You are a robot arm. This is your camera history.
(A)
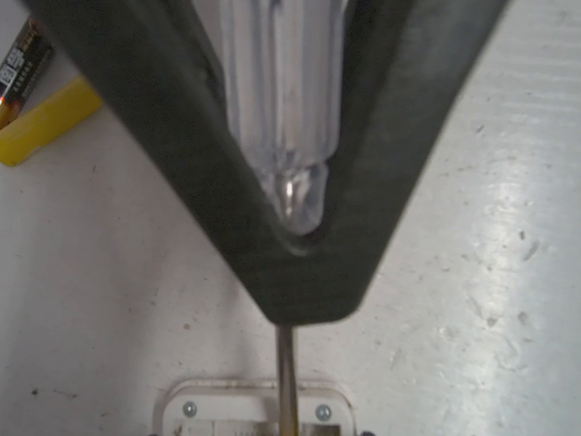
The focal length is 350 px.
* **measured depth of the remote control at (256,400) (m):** 0.095
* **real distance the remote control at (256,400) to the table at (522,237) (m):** 0.085
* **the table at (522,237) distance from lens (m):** 0.106
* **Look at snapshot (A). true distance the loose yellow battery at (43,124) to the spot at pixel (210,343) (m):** 0.088
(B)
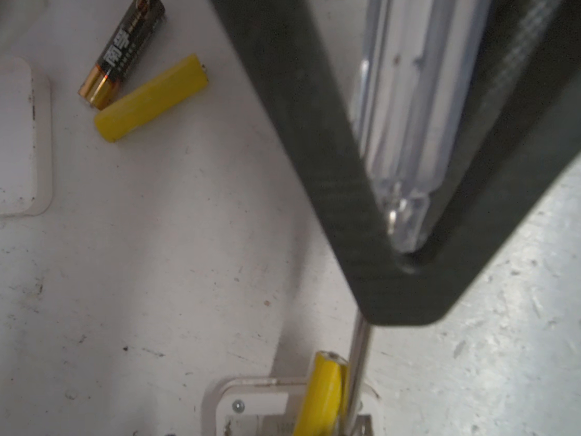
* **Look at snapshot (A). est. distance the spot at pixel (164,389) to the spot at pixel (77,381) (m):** 0.030
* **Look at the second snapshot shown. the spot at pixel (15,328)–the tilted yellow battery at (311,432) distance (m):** 0.118
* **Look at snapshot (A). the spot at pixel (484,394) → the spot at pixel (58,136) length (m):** 0.151
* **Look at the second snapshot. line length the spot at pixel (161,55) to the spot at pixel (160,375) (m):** 0.112
